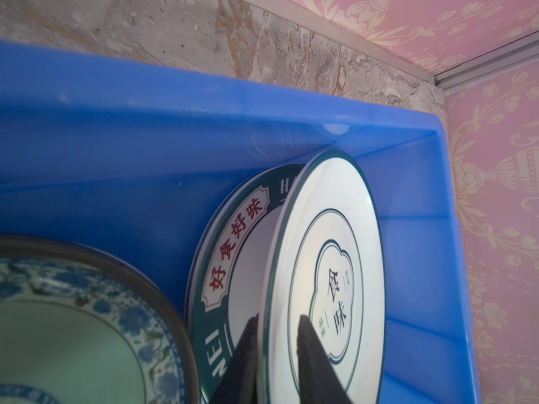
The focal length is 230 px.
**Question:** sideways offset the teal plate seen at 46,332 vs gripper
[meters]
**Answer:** 0.088 m left

